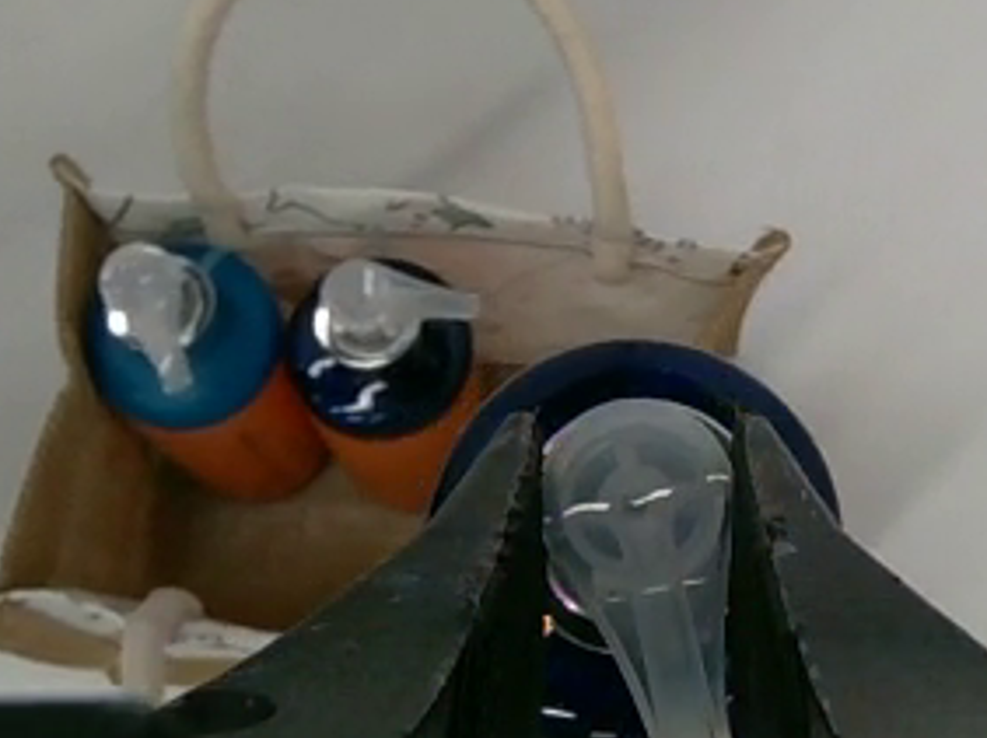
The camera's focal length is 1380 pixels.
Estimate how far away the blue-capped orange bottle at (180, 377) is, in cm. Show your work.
Real size ≈ 5.0 cm
Edges: (108, 402), (281, 345)
Apparent size = √((281 - 108)² + (402 - 345)²) = 182 px
Distance = focal length · real size / apparent size = 1380 · 5.0 / 182 = 37.9 cm
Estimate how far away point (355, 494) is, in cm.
51.6
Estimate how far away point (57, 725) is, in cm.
3.7
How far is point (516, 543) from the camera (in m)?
0.109
